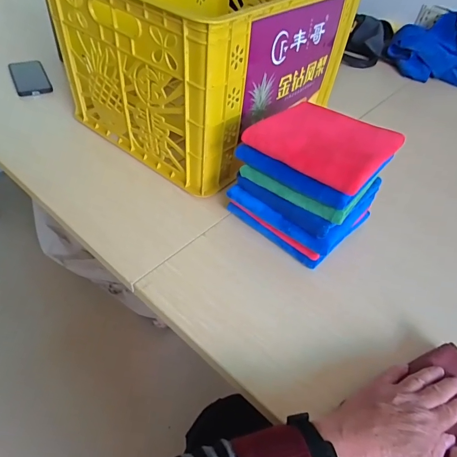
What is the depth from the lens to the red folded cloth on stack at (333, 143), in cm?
48.9
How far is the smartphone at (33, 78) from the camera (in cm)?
86.7
